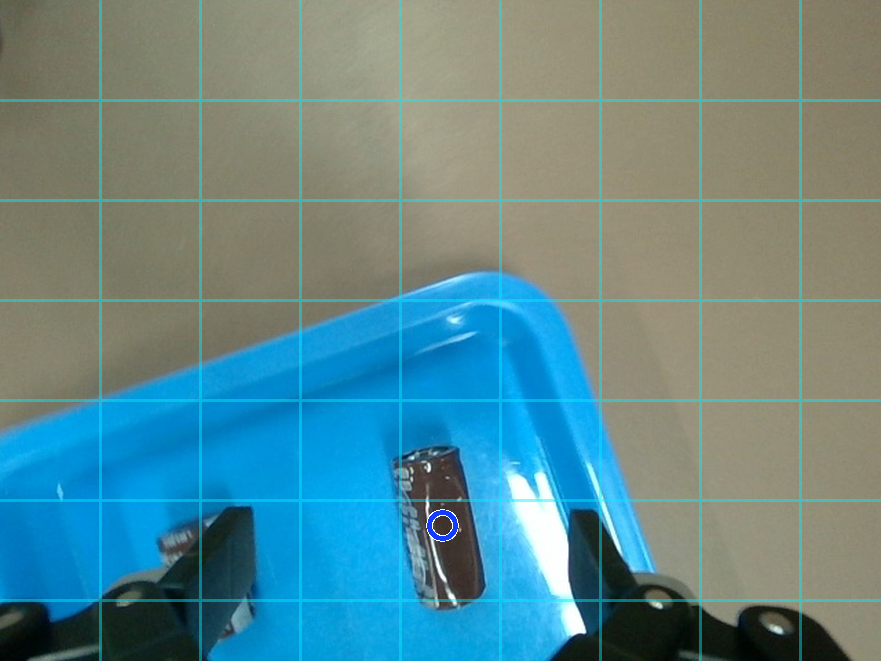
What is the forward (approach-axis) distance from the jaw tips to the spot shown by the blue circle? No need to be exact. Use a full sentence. The forward offset of the spot shown by the blue circle from the gripper's fingertips along the gripper's axis is 5 cm.
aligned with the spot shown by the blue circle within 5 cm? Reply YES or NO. YES
